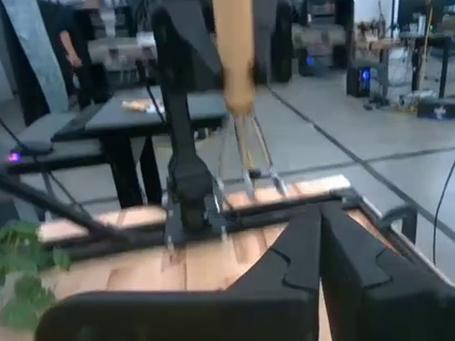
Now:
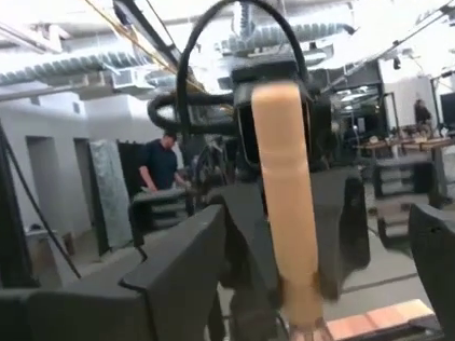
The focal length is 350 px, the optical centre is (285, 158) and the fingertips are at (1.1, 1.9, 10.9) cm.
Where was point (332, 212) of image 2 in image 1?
[266, 26]
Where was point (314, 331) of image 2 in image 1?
[245, 117]
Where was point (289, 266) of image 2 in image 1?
[231, 52]
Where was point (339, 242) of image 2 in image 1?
[269, 54]
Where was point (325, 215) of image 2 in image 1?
[260, 27]
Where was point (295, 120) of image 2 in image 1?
out of view
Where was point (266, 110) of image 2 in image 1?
out of view
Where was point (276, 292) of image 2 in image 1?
[220, 77]
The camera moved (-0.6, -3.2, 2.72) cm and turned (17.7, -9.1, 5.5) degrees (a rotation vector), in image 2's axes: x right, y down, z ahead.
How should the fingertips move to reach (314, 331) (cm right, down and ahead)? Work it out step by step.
Match in image 1: (245, 117)
Lens distortion: small
With the camera's turn undone = (245, 117) rotated by (-17.7, 9.1, -5.5) degrees = (302, 228)
Disparity in y = 228 - 331 = -103 px
Pixels from centre = 228 - 158 = 70 px
Depth = (focal length * move down - pixels from centre * move ahead) / disparity = (350 * (-3.2) - 70 * 2.72) / (-103) = (-1120 - 190.4) / (-103) = -1310.4 / (-103) = 12.7 cm
Right of the camera = (x - centre x) * depth / focal length = (314 - 285) * 12.7 / 350 = 1.1 cm
Down from the camera = (y - centre y) * depth / focal length = (331 - 158) * 12.7 / 350 = 6.3 cm
From the fingertips = (right, down, depth) - fingertips = (1.1, 6.3, 12.7) - (1.1, 1.9, 10.9) = (0.0, 4.4, 1.8) cm
Between the fingers? no
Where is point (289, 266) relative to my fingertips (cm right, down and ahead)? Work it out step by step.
Match in image 1: (231, 52)
Lens distortion: small
With the camera's turn undone = (231, 52) rotated by (-17.7, 9.1, -5.5) degrees = (284, 167)
Disparity in y = 167 - 266 = -99 px
Pixels from centre = 167 - 158 = 9 px
Depth = (focal length * move down - pixels from centre * move ahead) / disparity = (350 * (-3.2) - 9 * 2.72) / (-99) = (-1120 - 24.48) / (-99) = -1144.48 / (-99) = 11.6 cm
Right of the camera = (x - centre x) * depth / focal length = (289 - 285) * 11.6 / 350 = 0.1 cm
Down from the camera = (y - centre y) * depth / focal length = (266 - 158) * 11.6 / 350 = 3.6 cm
From the fingertips = (right, down, depth) - fingertips = (0.1, 3.6, 11.6) - (1.1, 1.9, 10.9) = (-1.0, 1.7, 0.7) cm
Between the fingers? maybe
